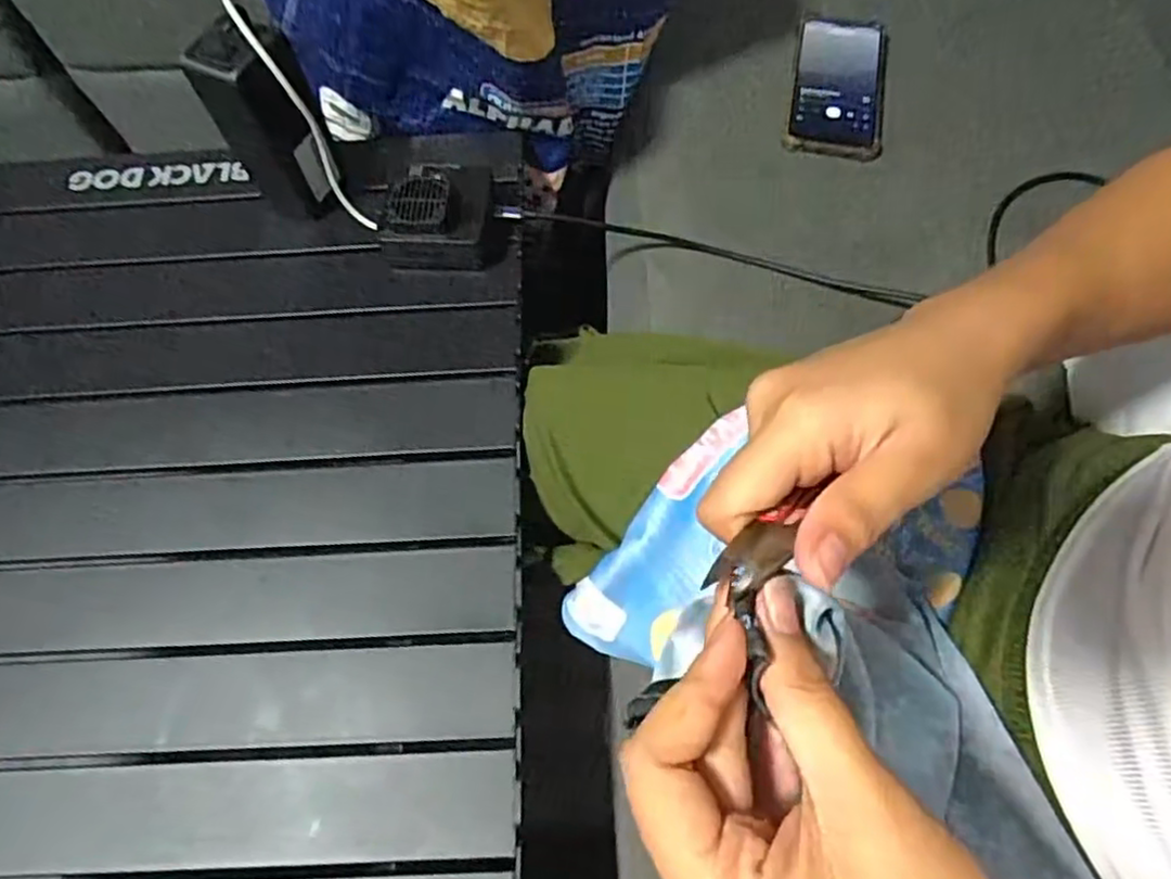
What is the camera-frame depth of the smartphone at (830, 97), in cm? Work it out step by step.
Edges: (835, 19), (835, 156)
True size across the line of sight ~ 12.2 cm
Apparent size = 156 - 19 = 137 px
Focal length ~ 730 px
Distance = focal length * true size / apparent size = 730 * 12.2 / 137 = 65.0 cm
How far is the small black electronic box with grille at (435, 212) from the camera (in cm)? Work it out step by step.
Edges: (379, 221), (491, 220)
True size across the line of sight ~ 8.3 cm
Apparent size = sqrt((491 - 379)**2 + (221 - 220)**2) = 112 px
Distance = focal length * true size / apparent size = 730 * 8.3 / 112 = 54.1 cm
